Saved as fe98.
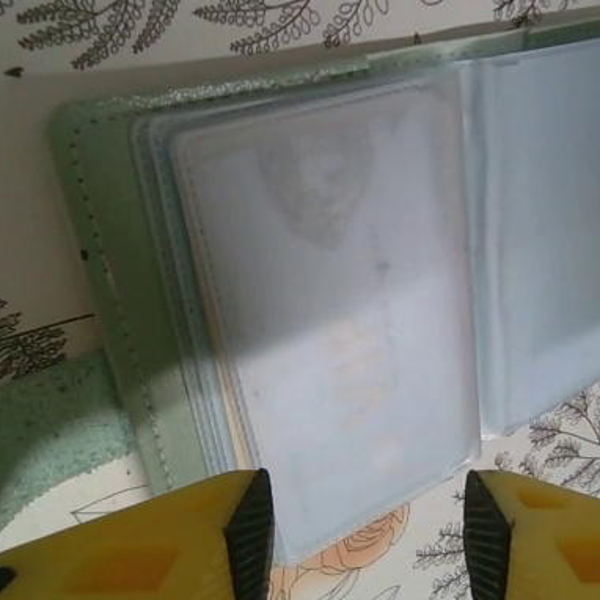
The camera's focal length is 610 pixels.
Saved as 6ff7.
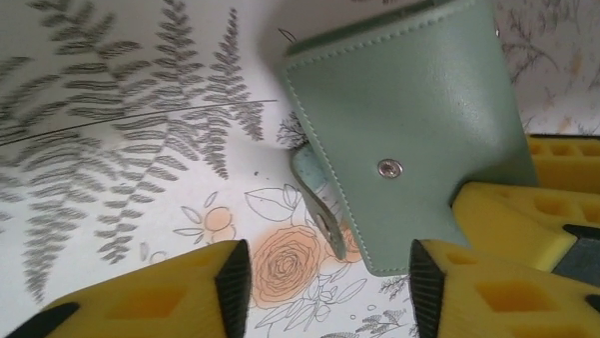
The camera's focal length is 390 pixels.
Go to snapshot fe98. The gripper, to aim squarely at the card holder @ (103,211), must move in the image up.
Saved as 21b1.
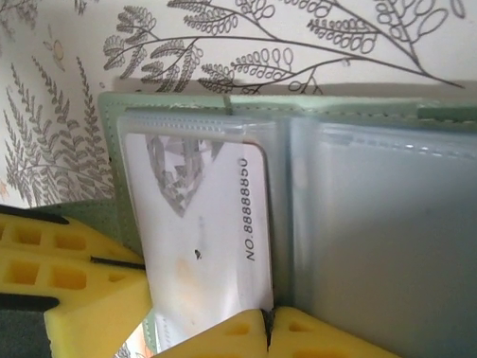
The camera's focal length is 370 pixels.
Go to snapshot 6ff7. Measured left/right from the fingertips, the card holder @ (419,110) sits 3 cm to the right.
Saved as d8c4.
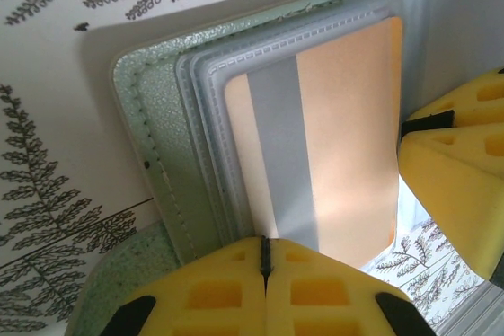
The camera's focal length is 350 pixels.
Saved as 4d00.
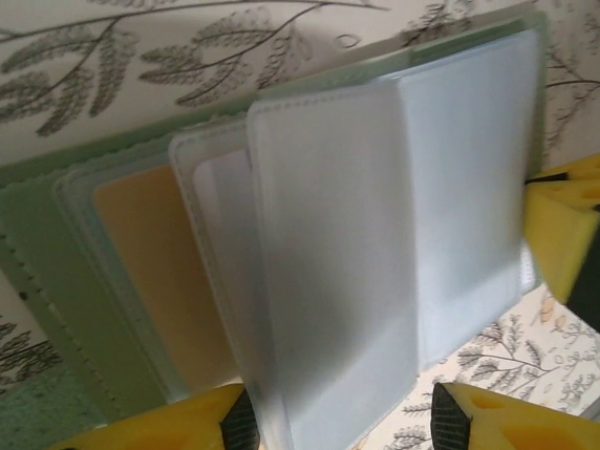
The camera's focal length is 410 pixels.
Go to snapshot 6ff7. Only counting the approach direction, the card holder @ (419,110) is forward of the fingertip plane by 5 cm.
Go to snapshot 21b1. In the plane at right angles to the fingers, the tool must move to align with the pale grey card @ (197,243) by 2 cm to the left and 2 cm up.
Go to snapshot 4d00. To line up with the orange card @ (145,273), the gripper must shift left.
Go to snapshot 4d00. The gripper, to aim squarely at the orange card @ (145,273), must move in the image up.
